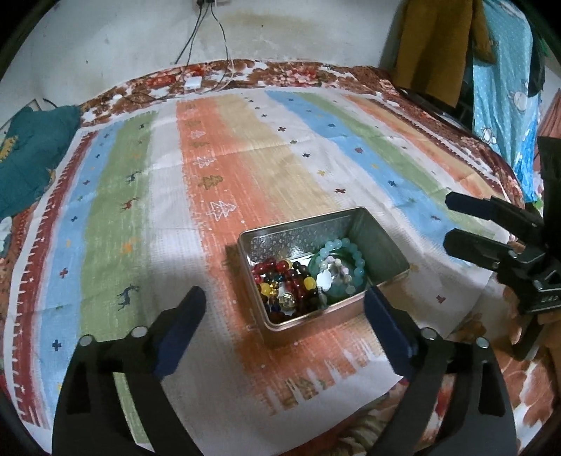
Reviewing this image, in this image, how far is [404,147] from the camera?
0.516 m

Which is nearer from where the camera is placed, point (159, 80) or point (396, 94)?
point (159, 80)

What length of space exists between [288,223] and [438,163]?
1.930 feet

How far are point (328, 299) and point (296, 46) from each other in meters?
1.224

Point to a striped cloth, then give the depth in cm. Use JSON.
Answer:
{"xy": [245, 168], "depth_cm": 35.8}

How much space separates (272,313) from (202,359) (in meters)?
0.084

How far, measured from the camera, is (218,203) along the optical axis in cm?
29.7

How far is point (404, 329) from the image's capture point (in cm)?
6.7

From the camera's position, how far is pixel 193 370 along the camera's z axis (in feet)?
0.505

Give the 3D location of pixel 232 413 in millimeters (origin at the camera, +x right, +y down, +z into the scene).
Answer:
(-44, 155, 132)

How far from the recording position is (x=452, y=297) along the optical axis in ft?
0.665

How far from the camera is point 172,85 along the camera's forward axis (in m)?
0.655

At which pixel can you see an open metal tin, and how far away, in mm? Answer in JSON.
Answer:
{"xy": [382, 242], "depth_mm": 205}

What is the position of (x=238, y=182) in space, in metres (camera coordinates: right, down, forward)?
(-0.072, -0.077, 0.331)

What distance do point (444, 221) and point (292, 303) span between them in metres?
0.323

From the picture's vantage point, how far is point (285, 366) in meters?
0.169

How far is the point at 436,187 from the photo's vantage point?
0.406m

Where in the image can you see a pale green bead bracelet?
(345, 261)

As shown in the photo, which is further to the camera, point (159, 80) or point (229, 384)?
point (159, 80)

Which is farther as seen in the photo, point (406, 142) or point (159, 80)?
point (159, 80)
